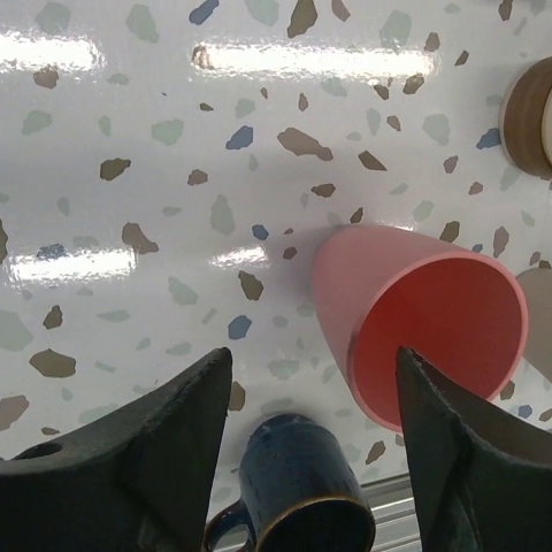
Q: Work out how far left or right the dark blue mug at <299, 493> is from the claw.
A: 1.1 cm to the left
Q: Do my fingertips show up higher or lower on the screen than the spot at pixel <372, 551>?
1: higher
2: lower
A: 1: higher
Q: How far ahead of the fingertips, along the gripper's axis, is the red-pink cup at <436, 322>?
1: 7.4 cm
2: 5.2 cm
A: 2: 5.2 cm
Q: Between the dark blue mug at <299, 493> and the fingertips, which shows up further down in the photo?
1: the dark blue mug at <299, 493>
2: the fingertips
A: 1: the dark blue mug at <299, 493>
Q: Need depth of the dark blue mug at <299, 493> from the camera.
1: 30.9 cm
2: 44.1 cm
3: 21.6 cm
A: 3: 21.6 cm
